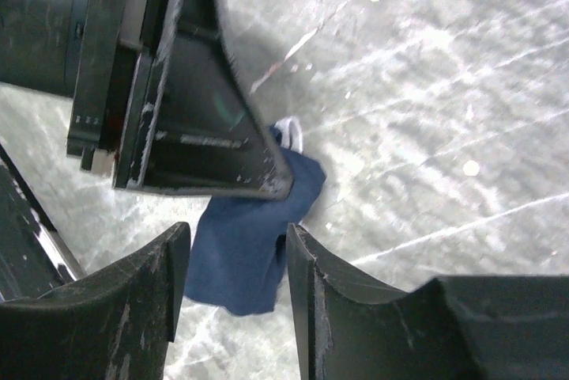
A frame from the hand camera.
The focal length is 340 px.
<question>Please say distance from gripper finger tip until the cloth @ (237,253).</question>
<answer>Approx. 0.028 meters</answer>
